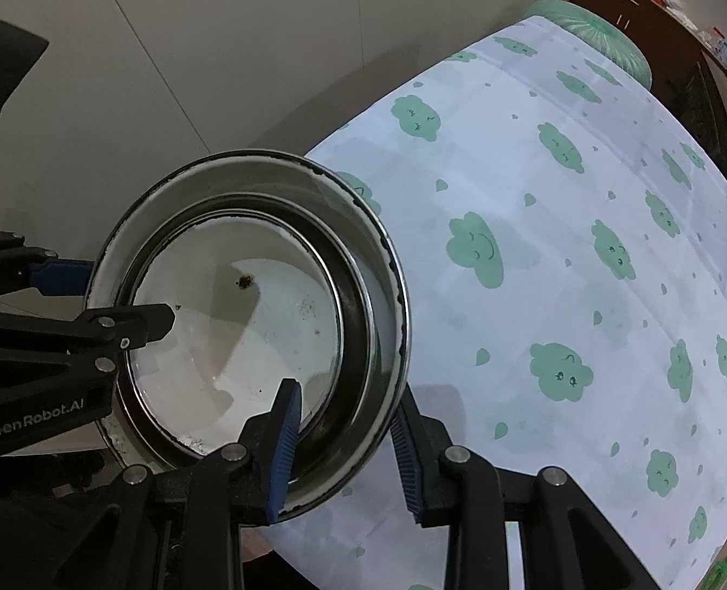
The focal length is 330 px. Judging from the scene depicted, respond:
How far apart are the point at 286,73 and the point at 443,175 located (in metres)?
0.396

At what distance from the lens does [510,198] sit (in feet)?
0.898

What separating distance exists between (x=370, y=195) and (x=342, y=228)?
164 mm

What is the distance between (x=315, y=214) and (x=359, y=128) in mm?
216

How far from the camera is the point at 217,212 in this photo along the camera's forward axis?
0.137 meters

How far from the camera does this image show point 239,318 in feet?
0.546

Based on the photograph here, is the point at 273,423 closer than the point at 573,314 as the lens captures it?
Yes

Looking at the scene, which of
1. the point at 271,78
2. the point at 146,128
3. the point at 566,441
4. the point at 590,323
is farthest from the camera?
the point at 271,78

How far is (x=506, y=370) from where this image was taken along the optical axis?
23.5 cm

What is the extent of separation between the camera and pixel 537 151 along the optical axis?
0.288 meters

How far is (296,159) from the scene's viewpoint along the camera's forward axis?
128 mm

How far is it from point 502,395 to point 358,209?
0.615 ft

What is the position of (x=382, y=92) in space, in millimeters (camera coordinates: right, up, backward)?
(55, 514, -735)

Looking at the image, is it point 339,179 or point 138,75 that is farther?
point 138,75

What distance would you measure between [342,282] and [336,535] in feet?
0.640

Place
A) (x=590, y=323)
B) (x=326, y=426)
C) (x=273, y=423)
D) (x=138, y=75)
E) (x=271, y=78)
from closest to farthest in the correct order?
(x=273, y=423) < (x=326, y=426) < (x=590, y=323) < (x=138, y=75) < (x=271, y=78)

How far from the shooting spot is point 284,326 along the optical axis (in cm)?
16.4

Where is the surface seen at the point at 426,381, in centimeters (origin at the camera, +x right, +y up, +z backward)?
(4.7, -6.3, -23.5)

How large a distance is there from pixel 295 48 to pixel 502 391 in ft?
1.905

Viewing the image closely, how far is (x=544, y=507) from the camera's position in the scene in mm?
56

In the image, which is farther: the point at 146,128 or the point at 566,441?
the point at 146,128

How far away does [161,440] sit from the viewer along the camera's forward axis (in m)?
0.127

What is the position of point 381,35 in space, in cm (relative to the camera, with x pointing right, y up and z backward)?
(5.1, 56.9, -56.8)
